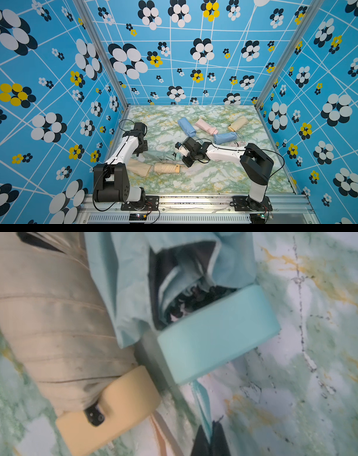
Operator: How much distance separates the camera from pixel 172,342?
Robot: 7.7 centimeters or so.
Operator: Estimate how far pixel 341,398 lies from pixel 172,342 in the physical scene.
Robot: I'd say 9.7 centimeters.
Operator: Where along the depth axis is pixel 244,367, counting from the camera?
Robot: Roughly 11.4 centimeters.
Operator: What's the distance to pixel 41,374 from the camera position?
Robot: Around 10.4 centimeters.
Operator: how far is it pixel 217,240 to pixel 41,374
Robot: About 9.9 centimeters, straight-line.
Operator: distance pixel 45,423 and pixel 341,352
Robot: Best guess: 19.8 centimeters.
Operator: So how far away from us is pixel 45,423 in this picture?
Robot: Maybe 16.0 centimeters.
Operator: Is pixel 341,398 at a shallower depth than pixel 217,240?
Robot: no
